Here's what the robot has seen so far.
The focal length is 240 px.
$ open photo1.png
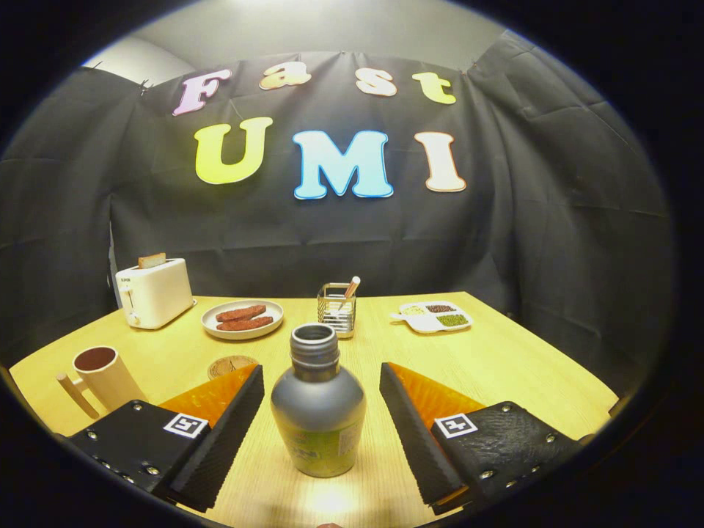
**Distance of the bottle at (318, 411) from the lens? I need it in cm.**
Along the camera's viewing axis, the bottle at (318, 411) is 10.3 centimeters out.

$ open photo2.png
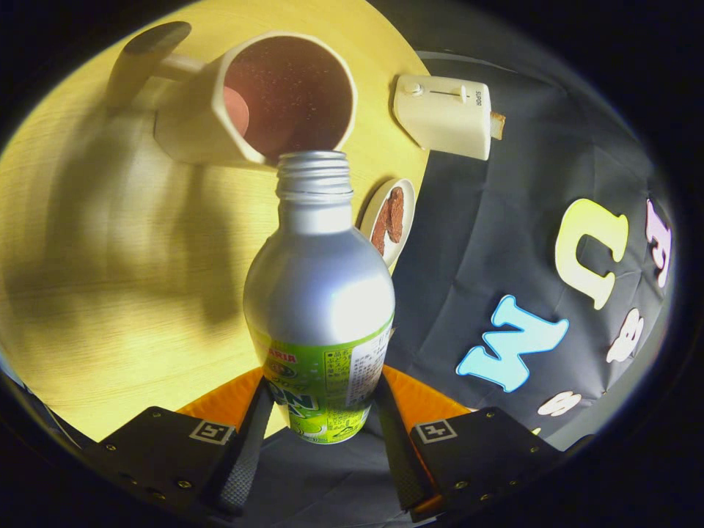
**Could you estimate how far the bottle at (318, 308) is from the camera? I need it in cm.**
The bottle at (318, 308) is at a depth of 7.4 centimeters.

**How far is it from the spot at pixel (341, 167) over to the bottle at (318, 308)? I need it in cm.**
distance from the spot at pixel (341, 167) to the bottle at (318, 308) is roughly 5.6 centimeters

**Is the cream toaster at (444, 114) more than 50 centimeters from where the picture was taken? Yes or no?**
No

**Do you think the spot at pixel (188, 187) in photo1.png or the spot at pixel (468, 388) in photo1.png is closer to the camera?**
Between the spot at pixel (188, 187) in photo1.png and the spot at pixel (468, 388) in photo1.png, the one that comes first in depth is the spot at pixel (468, 388) in photo1.png.

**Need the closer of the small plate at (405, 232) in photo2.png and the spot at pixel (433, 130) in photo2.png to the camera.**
Comparing the small plate at (405, 232) in photo2.png and the spot at pixel (433, 130) in photo2.png, the smaller distance from the camera belongs to the spot at pixel (433, 130) in photo2.png.

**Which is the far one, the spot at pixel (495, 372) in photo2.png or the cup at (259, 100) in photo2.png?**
Of the two, the spot at pixel (495, 372) in photo2.png and the cup at (259, 100) in photo2.png, the farther is the spot at pixel (495, 372) in photo2.png.

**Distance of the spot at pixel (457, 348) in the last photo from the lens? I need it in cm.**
Seen from the camera, the spot at pixel (457, 348) in the last photo lies at a depth of 64.9 centimeters.

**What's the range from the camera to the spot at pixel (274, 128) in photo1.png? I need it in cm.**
The spot at pixel (274, 128) in photo1.png is at a depth of 71.1 centimeters.

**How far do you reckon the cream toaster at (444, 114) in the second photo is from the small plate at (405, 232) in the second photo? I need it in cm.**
The distance of the cream toaster at (444, 114) in the second photo from the small plate at (405, 232) in the second photo is about 35.5 centimeters.

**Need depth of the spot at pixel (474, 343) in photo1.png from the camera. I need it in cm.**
Looking through the camera, the spot at pixel (474, 343) in photo1.png is about 38.1 centimeters away.

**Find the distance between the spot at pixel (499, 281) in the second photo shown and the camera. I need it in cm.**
The spot at pixel (499, 281) in the second photo shown is at a depth of 59.1 centimeters.

